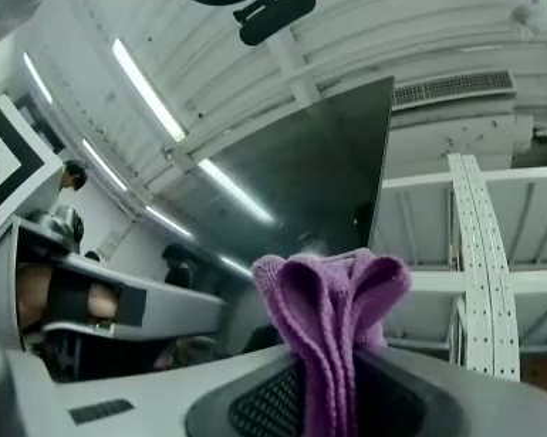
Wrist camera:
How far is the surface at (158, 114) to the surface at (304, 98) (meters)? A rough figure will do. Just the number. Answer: 1.4
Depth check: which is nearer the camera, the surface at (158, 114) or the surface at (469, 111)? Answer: surface at (469, 111)
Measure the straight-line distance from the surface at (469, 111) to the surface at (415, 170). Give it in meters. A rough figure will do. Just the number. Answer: 0.5
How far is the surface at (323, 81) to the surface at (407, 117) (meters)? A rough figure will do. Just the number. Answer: 0.7
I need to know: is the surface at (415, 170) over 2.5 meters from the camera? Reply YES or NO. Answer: NO
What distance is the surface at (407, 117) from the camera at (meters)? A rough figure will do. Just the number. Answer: 1.1
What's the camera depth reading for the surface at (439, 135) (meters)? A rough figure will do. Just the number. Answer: 1.0
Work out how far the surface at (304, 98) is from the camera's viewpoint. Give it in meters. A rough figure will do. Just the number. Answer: 1.4
